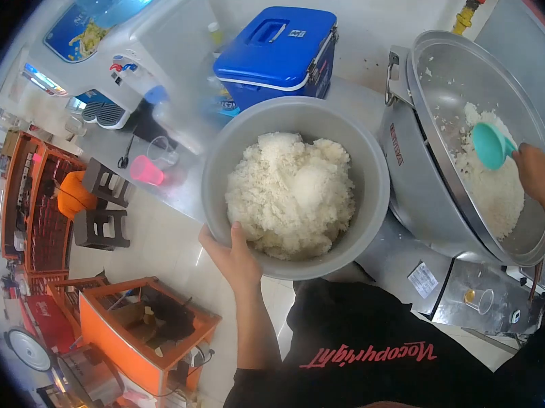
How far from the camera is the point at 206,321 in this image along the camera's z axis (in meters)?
1.263

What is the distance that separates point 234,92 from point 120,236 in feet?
5.982

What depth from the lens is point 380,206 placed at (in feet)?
1.118

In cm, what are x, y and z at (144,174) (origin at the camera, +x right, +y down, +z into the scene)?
(-41.9, -9.7, 58.3)

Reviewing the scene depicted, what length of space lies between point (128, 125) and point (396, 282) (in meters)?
1.225

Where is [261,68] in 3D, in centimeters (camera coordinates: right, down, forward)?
(-2.7, -28.1, 36.6)

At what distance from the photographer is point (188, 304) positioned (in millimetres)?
1321

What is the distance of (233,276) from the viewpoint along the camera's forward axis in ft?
1.055

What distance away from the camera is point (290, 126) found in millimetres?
486

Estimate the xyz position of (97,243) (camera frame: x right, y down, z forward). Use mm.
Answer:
(-1867, 397, 1607)

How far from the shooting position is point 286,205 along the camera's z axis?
438mm

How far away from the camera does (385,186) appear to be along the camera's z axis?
342mm

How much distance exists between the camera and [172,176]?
0.686m

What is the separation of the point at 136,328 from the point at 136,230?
83.3 cm

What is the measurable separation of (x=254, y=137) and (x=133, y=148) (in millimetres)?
634

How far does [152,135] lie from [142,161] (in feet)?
1.025

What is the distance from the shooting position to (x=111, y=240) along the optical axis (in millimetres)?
1572
